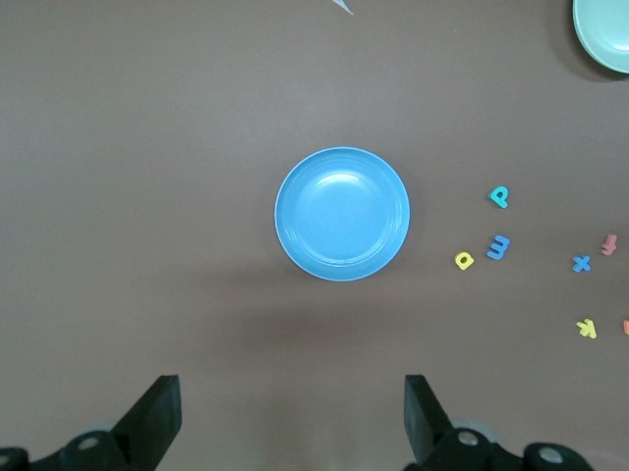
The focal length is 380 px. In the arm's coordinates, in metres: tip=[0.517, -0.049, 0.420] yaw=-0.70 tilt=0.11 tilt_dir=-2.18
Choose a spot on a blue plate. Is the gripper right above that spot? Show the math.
Blue plate: pixel (341, 205)
Going straight down, the gripper lands at: (308, 228)
Gap right in the image ≈ 0.051 m
Gap up in the image ≈ 0.033 m
Image right, in the arm's axes = (cos(yaw), sin(yaw)) = (cos(-0.70), sin(-0.70)) = (0.765, -0.644)
Image up, in the arm's axes = (-sin(yaw), cos(yaw)) = (0.644, 0.765)
Move = gap right * image right + gap up * image up = 0.051 * (0.765, -0.644) + 0.033 * (0.644, 0.765) = (0.060, -0.008) m
Target = tip + move = (0.517, -0.049) + (0.060, -0.008) = (0.577, -0.057) m
Length of the move = sqrt(0.060^2 + (-0.008)^2) = 0.061 m
Lined up (within 0.02 m)? 0.061 >= 0.02, so no
